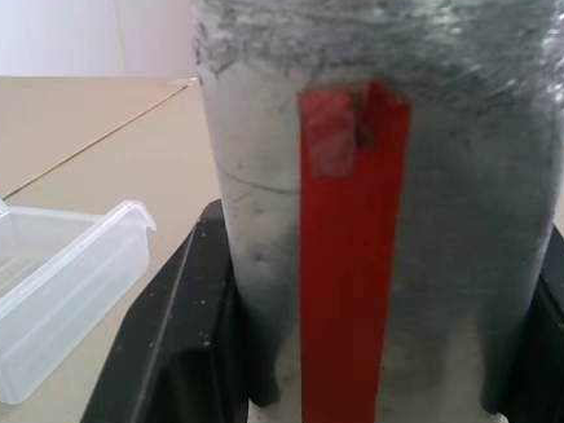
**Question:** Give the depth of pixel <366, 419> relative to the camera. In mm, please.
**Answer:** 70 mm

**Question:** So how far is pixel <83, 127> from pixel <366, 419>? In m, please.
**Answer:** 0.483 m

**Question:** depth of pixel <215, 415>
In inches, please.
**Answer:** 2.6 in

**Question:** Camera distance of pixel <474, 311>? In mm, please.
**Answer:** 60 mm

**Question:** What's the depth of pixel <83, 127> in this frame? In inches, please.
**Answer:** 19.5 in

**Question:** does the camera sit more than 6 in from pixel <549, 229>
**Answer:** no

